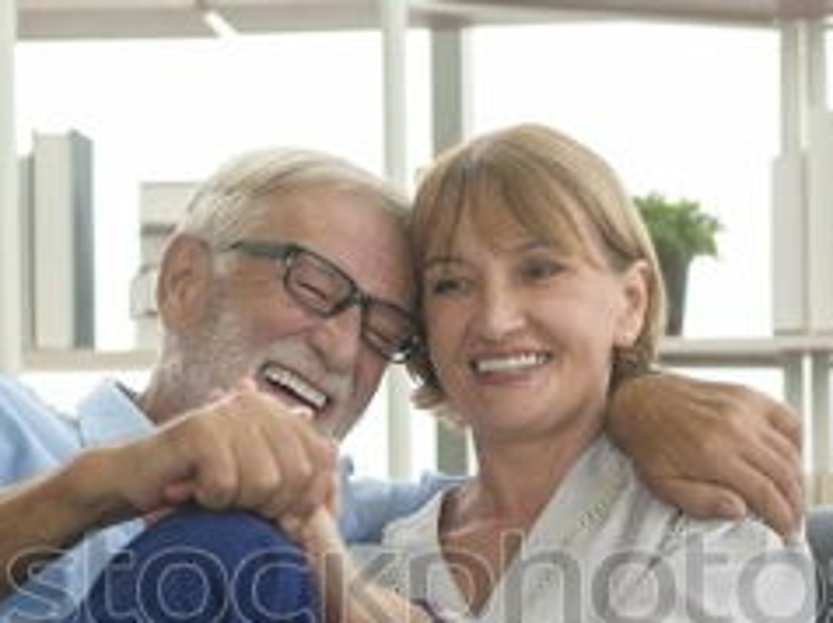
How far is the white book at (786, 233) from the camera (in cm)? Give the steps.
Endpoints: (788, 155), (789, 333)
Actual span ~ 24.5 cm
Apparent span = sqrt((789 - 788)**2 + (333 - 155)**2) = 178 px
Focal length ~ 2850 px
Distance from the camera = focal length * actual span / apparent span = 2850 * 24.5 / 178 = 392.3 cm
